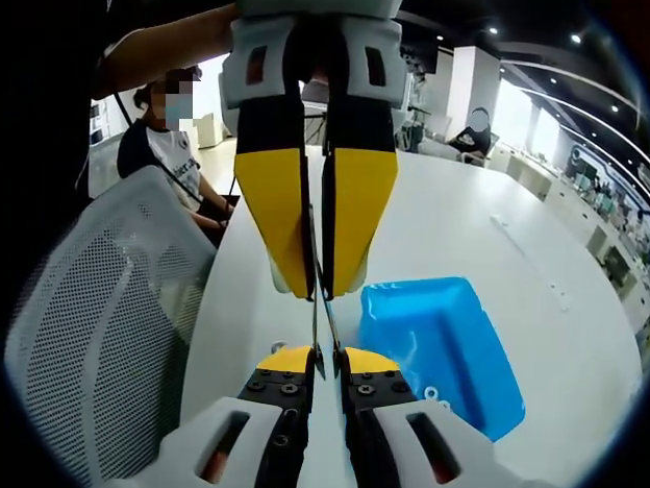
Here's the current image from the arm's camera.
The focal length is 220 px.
From the camera, how far is the surface at 163,333, in centimetres? 17.6 centimetres
Quick one: depth of the surface at 186,405, in centimetres? 13.0 centimetres
Please tell me whether the surface at 453,403 or the surface at 284,191 is farther from the camera. the surface at 453,403
What's nearer the camera in this picture, the surface at 154,322 or the surface at 428,264? the surface at 154,322
how far away is the surface at 419,390 from the camera in this shot
Give it in centimetres. 15.5 centimetres
Not the pixel distance, the real one: how far is the surface at 453,403 from the surface at 428,264, in centimetres? 19.4 centimetres
